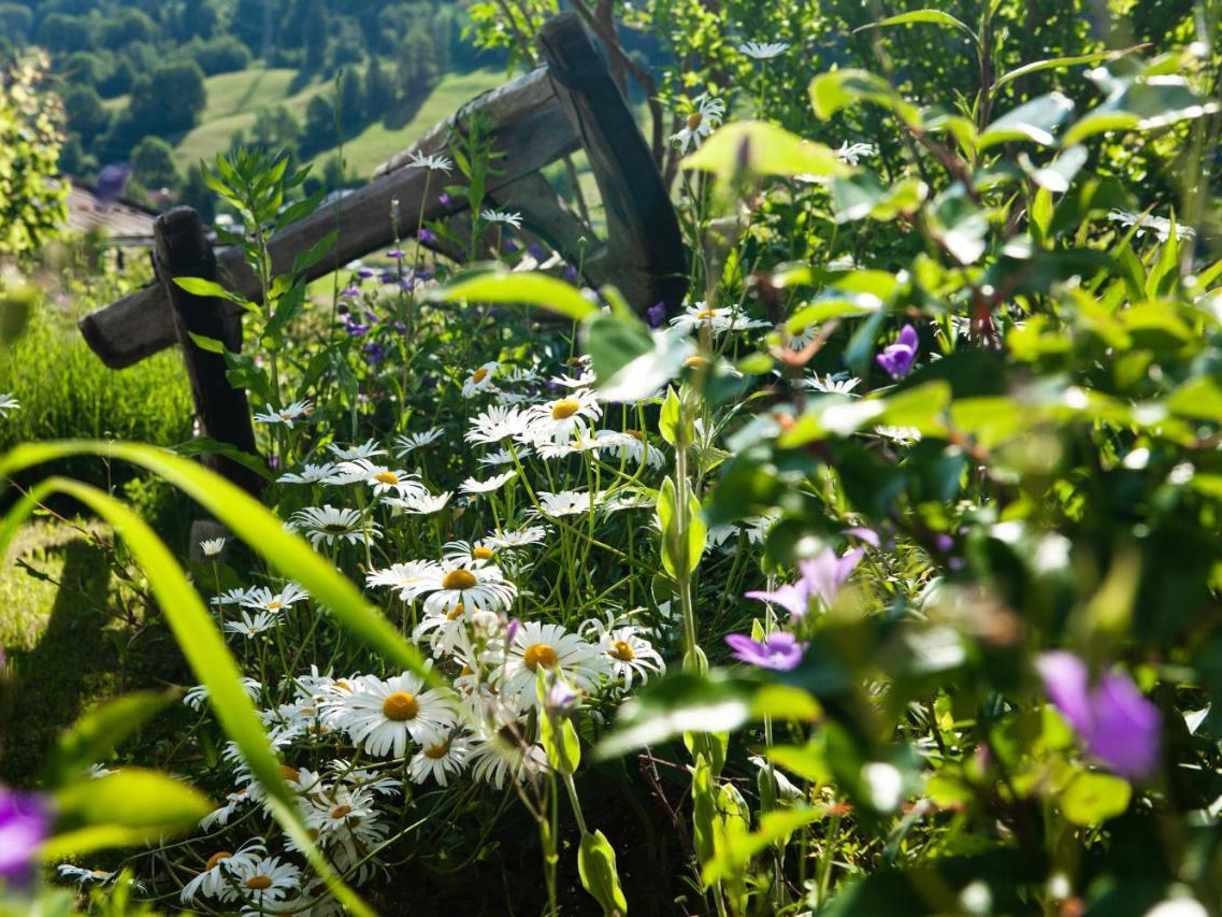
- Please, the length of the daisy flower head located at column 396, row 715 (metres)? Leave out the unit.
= 0.063
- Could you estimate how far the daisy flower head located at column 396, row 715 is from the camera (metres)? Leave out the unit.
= 0.951
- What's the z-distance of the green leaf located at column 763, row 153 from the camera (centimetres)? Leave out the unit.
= 65.1
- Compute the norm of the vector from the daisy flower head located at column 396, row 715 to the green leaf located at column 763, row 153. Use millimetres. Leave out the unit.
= 427
